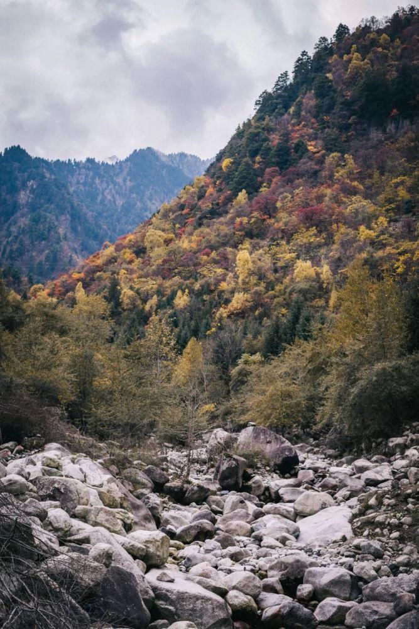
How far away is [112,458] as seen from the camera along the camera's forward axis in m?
15.0

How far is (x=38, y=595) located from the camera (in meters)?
4.02

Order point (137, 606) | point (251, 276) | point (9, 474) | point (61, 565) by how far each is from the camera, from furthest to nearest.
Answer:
point (251, 276)
point (9, 474)
point (137, 606)
point (61, 565)

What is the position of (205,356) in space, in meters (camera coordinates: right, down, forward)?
(-0.42, 4.63, 48.72)

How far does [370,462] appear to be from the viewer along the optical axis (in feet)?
53.5

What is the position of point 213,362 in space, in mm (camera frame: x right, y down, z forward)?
(468, 5110, 46781)

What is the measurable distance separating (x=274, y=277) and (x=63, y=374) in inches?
1944

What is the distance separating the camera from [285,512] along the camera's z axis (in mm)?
13547

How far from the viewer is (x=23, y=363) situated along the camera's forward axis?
75.9 feet

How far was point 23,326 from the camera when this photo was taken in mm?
34438

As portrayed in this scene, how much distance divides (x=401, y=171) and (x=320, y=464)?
74793 mm

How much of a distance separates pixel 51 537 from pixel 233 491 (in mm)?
11248

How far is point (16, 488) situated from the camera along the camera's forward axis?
8.01 metres

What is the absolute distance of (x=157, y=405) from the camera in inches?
987

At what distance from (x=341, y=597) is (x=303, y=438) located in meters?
20.1

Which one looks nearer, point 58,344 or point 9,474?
point 9,474

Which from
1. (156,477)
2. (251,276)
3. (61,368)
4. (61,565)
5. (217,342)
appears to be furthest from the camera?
(251,276)

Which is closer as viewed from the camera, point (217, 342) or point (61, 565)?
point (61, 565)

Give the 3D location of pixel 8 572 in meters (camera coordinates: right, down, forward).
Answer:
(-1.85, 2.37, 4.04)

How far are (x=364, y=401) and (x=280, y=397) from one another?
33.6ft

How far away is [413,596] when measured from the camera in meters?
7.04

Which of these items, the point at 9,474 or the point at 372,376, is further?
the point at 372,376

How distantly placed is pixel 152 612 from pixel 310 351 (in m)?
23.8
